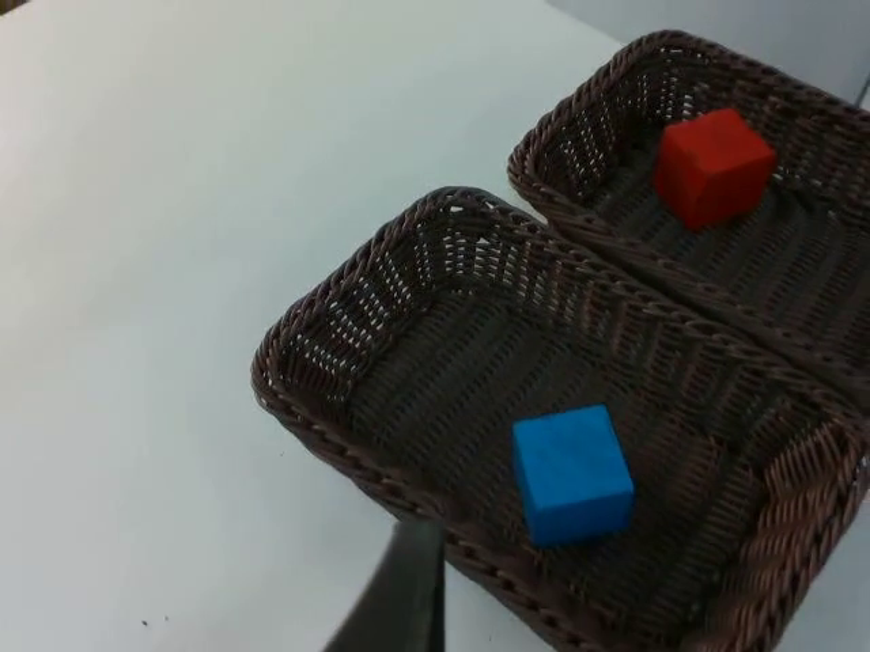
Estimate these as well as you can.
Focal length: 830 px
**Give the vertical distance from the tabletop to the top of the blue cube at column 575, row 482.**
It reaches 65mm.

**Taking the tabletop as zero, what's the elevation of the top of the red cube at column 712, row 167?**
It reaches 73mm.

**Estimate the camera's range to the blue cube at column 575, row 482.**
Close to 405mm.

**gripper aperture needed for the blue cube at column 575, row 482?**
roughly 53mm

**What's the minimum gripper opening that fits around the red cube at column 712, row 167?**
I'd estimate 76mm.

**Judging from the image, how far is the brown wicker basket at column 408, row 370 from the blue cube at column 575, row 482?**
My estimate is 139mm.

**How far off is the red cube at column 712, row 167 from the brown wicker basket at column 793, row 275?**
Somewhere around 89mm.

